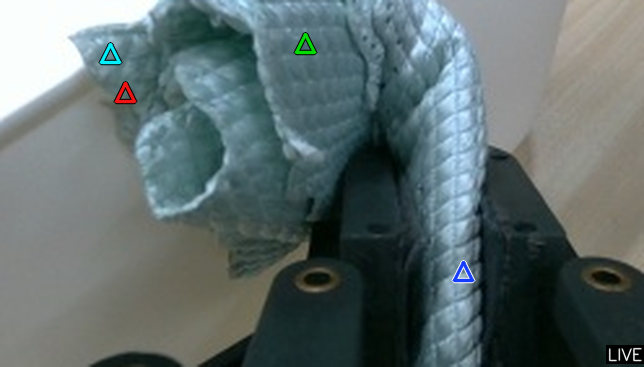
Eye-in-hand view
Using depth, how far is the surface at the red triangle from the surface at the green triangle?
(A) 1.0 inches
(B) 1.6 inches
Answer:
A
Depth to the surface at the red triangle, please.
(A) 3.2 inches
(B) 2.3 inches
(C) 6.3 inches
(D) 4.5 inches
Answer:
A
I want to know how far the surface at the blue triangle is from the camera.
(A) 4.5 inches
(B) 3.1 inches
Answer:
B
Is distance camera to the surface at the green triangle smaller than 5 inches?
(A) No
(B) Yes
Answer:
B
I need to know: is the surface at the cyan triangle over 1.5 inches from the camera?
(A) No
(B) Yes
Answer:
B
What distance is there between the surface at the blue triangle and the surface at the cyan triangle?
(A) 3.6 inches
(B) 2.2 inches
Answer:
B
